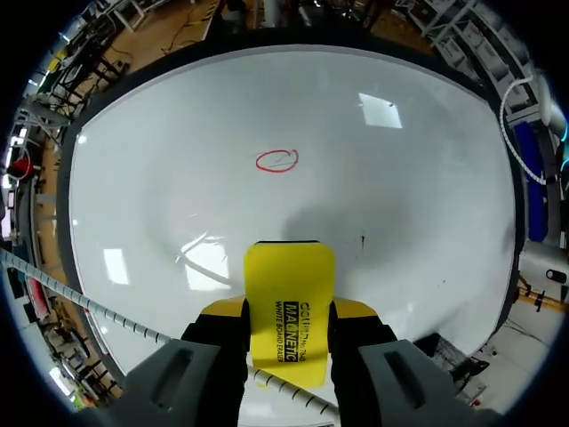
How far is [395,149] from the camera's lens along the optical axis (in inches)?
6.41

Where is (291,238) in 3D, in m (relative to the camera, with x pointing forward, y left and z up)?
(0.161, -0.002, -0.018)

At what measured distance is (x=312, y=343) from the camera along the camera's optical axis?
0.280ft

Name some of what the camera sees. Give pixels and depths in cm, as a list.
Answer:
- yellow eraser (291, 280): 8.8 cm

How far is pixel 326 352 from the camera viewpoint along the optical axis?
0.085 meters

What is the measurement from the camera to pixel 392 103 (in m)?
0.162

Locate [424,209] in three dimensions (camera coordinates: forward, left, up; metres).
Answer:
(0.165, -0.146, 0.009)

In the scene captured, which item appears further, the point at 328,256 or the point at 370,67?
the point at 370,67

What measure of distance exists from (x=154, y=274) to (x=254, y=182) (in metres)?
0.148

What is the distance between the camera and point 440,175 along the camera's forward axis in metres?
0.165

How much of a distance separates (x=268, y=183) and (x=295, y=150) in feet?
0.125

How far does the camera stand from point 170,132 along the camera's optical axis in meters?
0.157

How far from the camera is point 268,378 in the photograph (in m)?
0.083

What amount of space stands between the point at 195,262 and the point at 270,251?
0.110m

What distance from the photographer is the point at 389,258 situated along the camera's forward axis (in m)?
0.164

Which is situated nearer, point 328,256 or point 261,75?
point 328,256

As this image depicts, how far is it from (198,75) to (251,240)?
20.4 centimetres
